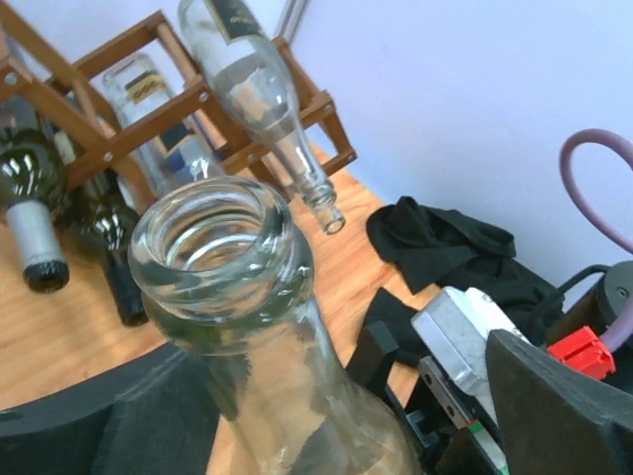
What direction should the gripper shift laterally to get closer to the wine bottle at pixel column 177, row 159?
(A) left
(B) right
A
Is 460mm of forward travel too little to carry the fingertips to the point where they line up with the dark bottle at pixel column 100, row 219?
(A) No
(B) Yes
A
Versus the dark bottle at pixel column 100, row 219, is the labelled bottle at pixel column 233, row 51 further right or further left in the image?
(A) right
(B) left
A
